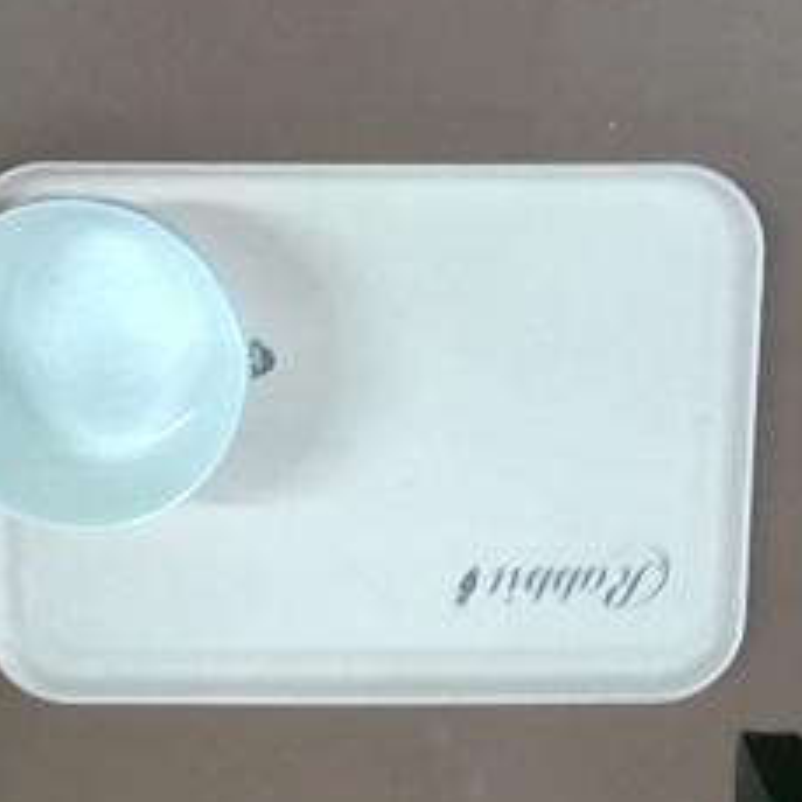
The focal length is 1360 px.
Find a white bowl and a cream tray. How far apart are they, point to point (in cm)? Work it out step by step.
White bowl: pixel (82, 362), depth ≈ 51.2 cm
Cream tray: pixel (450, 443), depth ≈ 53.8 cm
Difference in the image plane ≈ 14.3 cm
Depth difference = 53.8 - 51.2 = 2.6 cm
Total distance = sqrt(difference in the image plane^2 + depth difference^2) = sqrt(14.3^2 + 2.6^2) = 14.5 cm
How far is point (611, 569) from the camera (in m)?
0.55
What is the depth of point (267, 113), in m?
0.51
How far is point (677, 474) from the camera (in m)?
0.54
